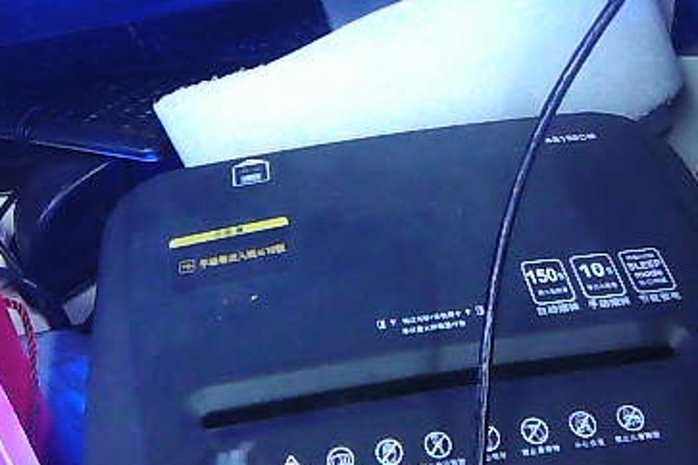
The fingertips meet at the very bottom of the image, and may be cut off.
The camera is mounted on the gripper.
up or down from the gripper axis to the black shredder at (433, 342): Down.
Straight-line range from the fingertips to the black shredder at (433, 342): 14 in.
